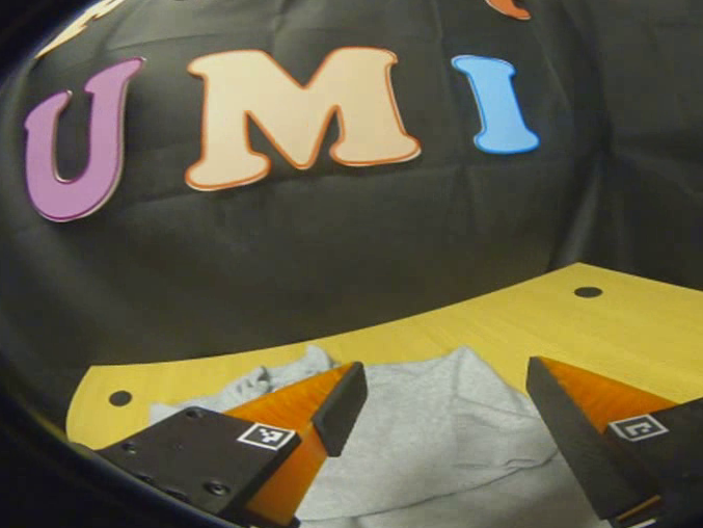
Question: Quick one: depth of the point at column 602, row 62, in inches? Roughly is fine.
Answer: Approximately 20 inches.

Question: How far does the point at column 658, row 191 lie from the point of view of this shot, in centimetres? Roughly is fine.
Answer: Approximately 52 centimetres.

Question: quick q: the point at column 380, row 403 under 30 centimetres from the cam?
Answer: Nope.

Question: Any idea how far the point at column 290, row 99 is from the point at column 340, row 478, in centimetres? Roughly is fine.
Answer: Approximately 56 centimetres.

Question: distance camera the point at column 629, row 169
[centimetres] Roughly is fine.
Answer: Approximately 56 centimetres.

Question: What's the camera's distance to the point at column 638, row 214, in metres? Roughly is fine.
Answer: Approximately 0.58 metres.

